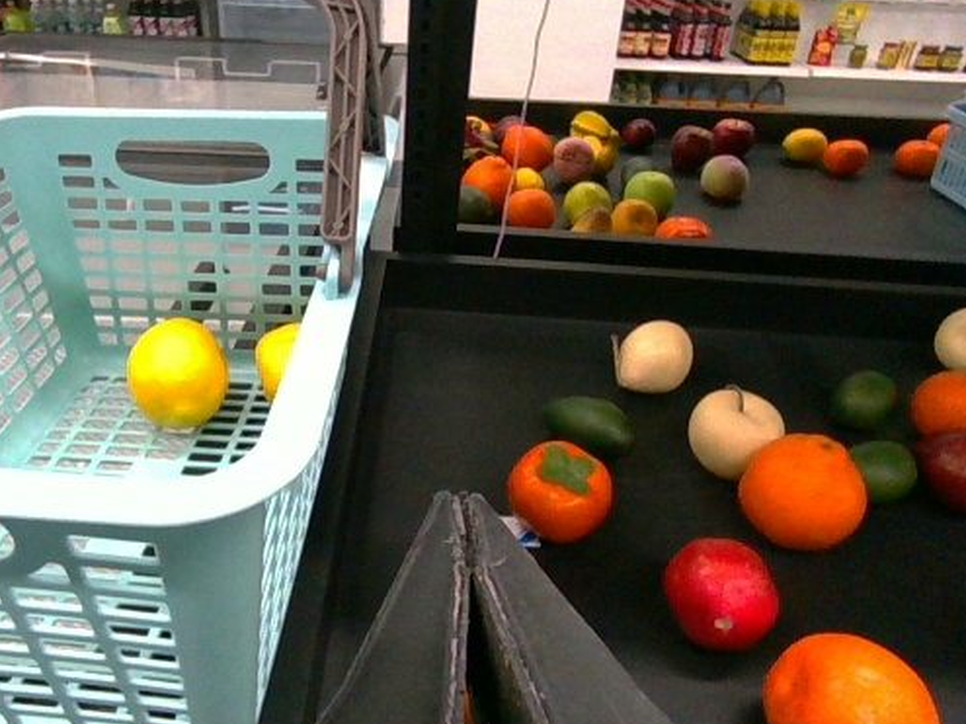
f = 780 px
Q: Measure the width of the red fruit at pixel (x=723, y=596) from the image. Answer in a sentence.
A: A gripper closing on the red fruit at pixel (x=723, y=596) needs an opening of about 7.0 centimeters.
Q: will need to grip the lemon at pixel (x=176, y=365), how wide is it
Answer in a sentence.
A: The real width of the lemon at pixel (x=176, y=365) is roughly 6.8 centimeters.
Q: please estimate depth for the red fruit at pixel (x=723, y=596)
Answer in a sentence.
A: The estimated depth of the red fruit at pixel (x=723, y=596) from the camera is 53.2 centimeters.
